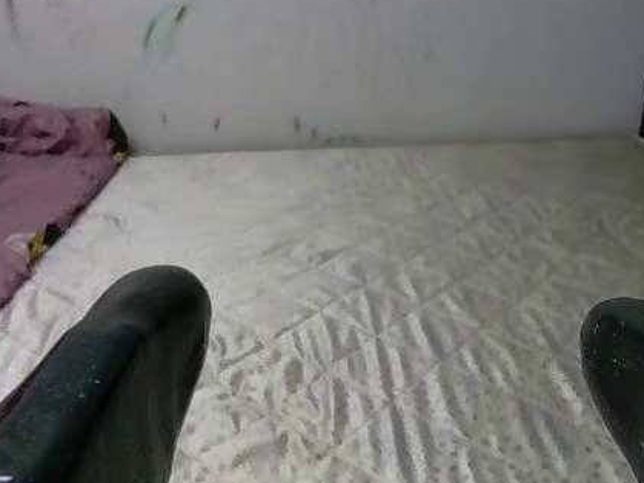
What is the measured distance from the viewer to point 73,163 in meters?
1.304

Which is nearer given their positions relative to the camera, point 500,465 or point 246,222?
point 500,465

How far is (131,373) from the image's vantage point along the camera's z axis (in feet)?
0.239

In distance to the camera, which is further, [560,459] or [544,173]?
[544,173]

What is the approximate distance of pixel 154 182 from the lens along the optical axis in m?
1.302

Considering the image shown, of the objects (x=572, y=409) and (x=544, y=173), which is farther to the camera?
(x=544, y=173)

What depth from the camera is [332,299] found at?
0.867m

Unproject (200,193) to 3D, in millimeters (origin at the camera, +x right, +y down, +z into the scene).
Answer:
(-237, -93, 1244)

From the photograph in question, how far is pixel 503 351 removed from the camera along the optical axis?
746mm

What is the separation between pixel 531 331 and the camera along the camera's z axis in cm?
78.2

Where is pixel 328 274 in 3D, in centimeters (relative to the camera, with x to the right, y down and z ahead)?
(0.9, 5.0, 93.2)

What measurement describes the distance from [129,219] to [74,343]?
43.68 inches

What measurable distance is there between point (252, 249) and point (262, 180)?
315mm

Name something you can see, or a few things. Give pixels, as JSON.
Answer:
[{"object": "wall", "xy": [325, 11]}]

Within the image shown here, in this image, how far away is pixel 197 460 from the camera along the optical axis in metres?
0.607

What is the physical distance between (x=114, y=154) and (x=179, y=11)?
334mm

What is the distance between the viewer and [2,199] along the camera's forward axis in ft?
3.802

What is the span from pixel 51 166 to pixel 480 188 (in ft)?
2.822
